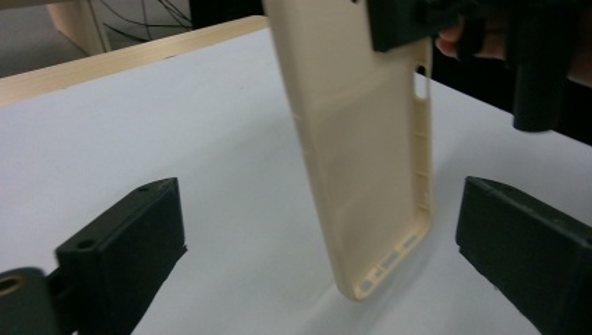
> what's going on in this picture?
a cream-coloured phone case or similar shallow shell is being held upright over a white tabletop by a black device, with dark gripper jaws on either side.
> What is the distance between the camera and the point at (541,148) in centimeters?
The camera is separated from the point at (541,148) by 38.1 cm.
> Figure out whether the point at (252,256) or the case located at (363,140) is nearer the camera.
Looking at the case located at (363,140) and the point at (252,256), what sits nearer the lens is the case located at (363,140).
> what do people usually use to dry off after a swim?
a towel
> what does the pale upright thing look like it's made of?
it looks like it's made of plastic.
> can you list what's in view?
cream case-like shell, black gripper parts, white tabletop, some cables, part of a hand
